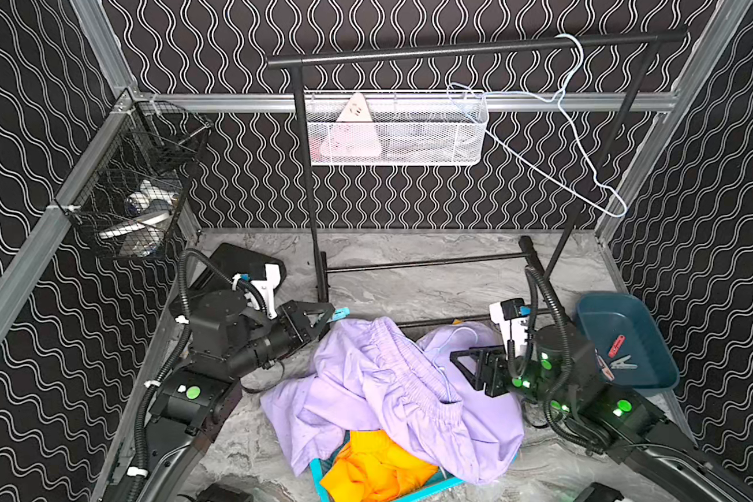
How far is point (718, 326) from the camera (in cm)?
83.0
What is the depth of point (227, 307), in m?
0.527
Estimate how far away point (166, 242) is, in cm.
76.5
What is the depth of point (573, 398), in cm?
54.7
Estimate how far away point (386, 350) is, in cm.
85.3
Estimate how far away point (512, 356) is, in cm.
66.2
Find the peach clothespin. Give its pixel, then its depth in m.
(606, 370), 0.943 m
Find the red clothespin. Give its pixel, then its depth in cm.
(619, 341), 97.7 cm
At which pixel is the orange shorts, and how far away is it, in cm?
(371, 468), 78.5 cm
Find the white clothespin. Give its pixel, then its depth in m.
(621, 363), 0.959 m
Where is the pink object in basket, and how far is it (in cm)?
(354, 134), 88.2 cm
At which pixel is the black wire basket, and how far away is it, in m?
(124, 199), 0.856 m
